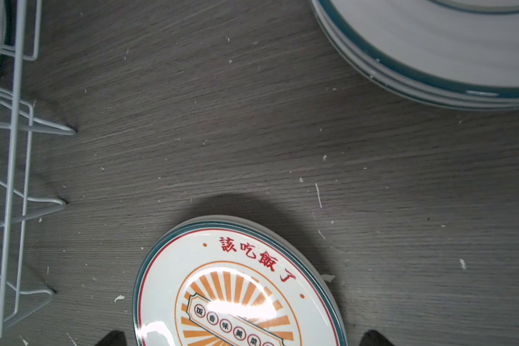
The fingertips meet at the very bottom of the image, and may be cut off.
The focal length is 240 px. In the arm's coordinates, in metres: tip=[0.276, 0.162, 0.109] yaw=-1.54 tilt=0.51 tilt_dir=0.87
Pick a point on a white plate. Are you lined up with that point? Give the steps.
White plate: at (239, 331)
Going straight down, the gripper lands at: (290, 272)
Gap right in the picture ≈ -0.041 m
Gap up in the picture ≈ -0.055 m
Picture right, in the arm's axes = (cos(yaw), sin(yaw)) = (cos(-1.54), sin(-1.54)) = (0.031, -1.000)
Picture up, in the arm's axes = (-sin(yaw), cos(yaw)) = (1.000, 0.031)
Move = gap right × picture right + gap up × picture up = -0.041 × (0.031, -1.000) + (-0.055) × (1.000, 0.031) = (-0.056, 0.039) m
Goal = tip + move = (0.276, 0.162) + (-0.056, 0.039) = (0.220, 0.201) m
Length of the move = √((-0.056)² + 0.039²) = 0.068 m
Lined up (within 0.02 m)? 0.068 ≥ 0.02, so no
